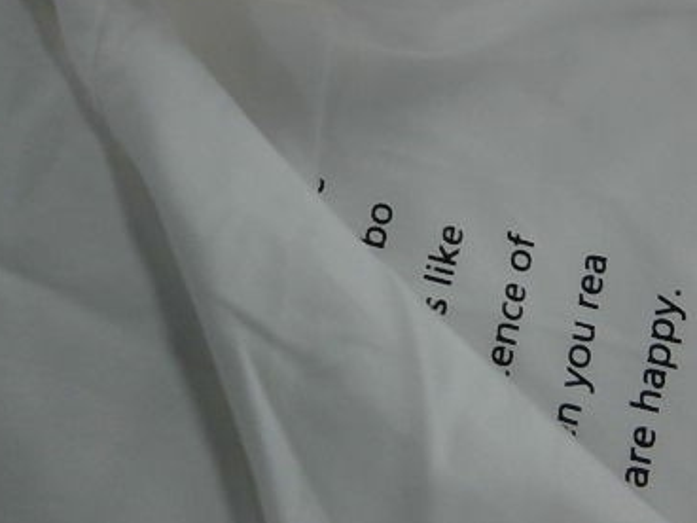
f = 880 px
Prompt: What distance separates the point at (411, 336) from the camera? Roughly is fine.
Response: 24 cm

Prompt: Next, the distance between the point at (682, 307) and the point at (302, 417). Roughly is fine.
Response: 12 cm

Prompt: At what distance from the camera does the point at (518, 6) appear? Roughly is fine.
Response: 27 cm

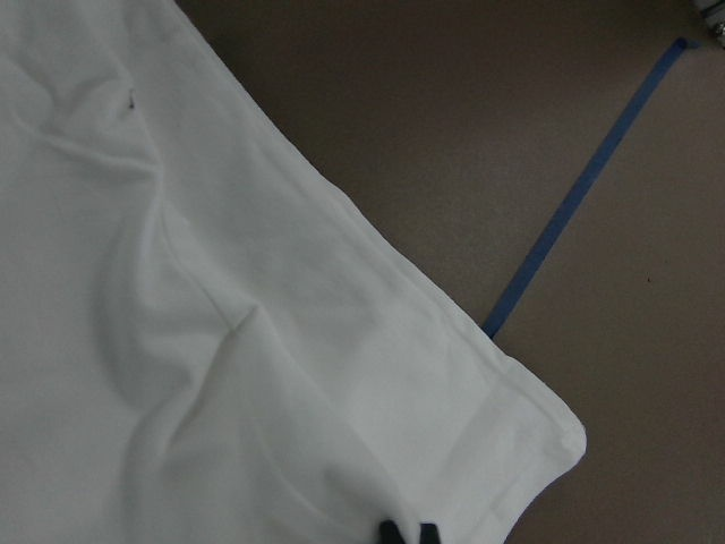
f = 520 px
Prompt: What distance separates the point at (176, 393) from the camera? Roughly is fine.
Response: 20 cm

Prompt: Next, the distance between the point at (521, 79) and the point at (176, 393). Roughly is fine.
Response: 25 cm

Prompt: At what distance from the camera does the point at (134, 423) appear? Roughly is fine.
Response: 19 cm

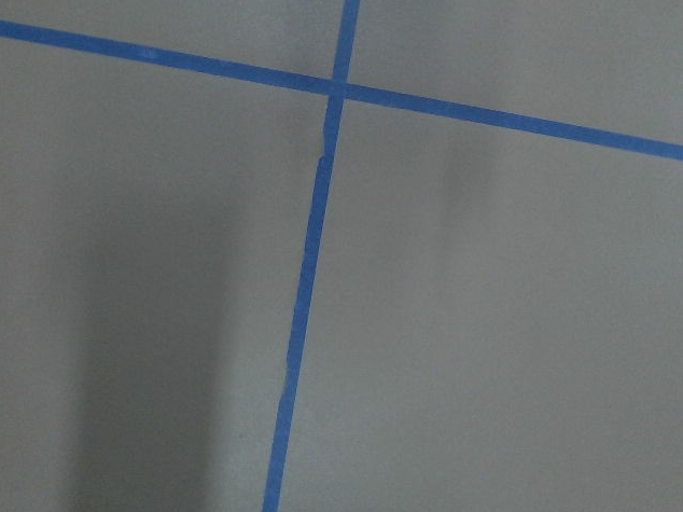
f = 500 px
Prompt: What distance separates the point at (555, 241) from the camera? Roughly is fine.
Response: 34 cm

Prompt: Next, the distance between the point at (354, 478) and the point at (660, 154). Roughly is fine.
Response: 30 cm

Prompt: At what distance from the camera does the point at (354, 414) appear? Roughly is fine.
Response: 33 cm

